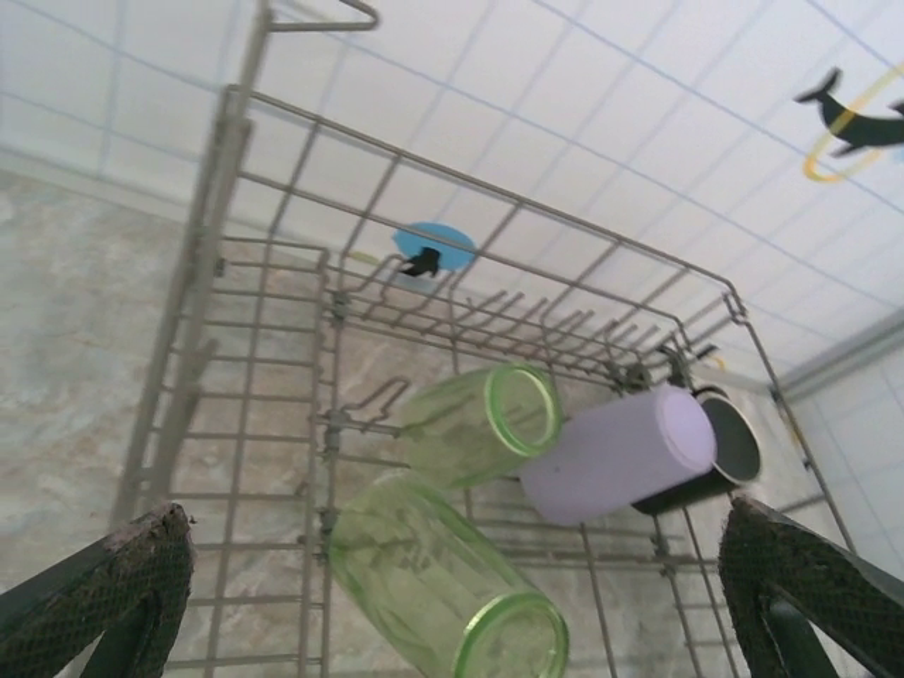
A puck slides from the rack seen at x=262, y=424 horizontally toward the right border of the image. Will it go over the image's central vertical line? yes
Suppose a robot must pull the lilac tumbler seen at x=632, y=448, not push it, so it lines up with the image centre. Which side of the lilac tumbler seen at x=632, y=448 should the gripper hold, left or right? left
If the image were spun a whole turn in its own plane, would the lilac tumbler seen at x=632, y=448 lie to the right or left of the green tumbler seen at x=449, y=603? right
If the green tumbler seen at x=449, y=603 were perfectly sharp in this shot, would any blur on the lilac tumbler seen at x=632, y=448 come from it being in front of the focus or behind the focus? behind the focus
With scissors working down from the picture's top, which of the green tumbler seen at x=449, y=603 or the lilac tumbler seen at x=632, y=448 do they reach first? the lilac tumbler
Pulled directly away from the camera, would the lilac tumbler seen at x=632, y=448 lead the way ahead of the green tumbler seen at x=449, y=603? yes
